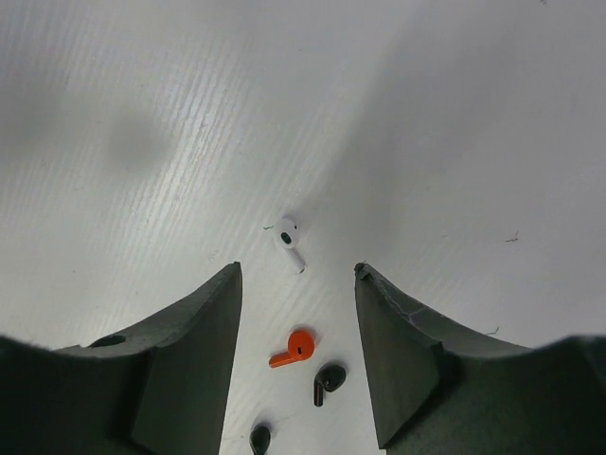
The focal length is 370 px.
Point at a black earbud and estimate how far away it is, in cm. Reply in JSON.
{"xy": [329, 379], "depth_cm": 21.6}
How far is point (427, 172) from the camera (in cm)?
18.1
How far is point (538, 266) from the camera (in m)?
0.194
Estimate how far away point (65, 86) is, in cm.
17.7
